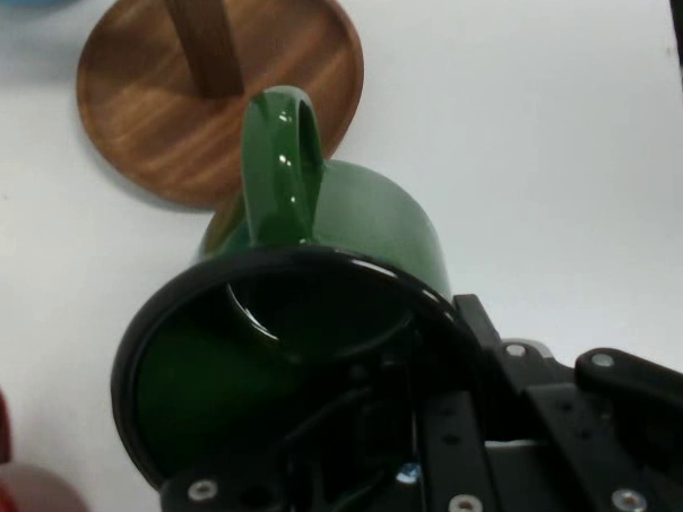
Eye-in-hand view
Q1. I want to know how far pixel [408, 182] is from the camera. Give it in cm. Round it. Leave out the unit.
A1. 35

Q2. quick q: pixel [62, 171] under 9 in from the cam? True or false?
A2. false

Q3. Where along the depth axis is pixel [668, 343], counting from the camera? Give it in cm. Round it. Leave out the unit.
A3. 33

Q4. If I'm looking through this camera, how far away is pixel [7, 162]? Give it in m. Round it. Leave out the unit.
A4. 0.35

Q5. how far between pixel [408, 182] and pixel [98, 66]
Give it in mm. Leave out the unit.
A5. 172

